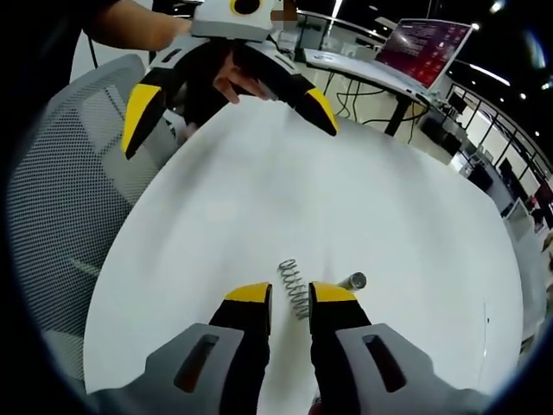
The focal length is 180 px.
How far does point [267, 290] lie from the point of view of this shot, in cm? 9.7
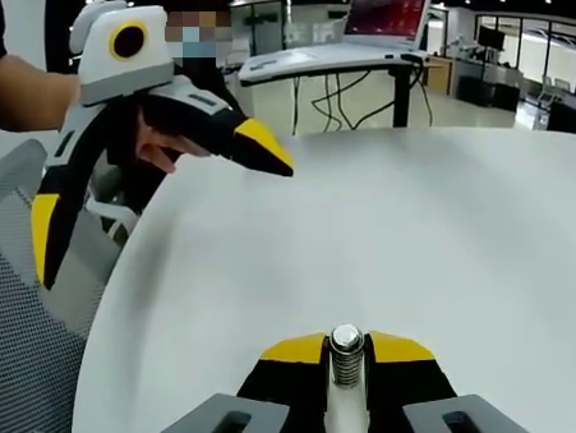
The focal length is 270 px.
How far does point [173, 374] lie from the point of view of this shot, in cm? 14.9
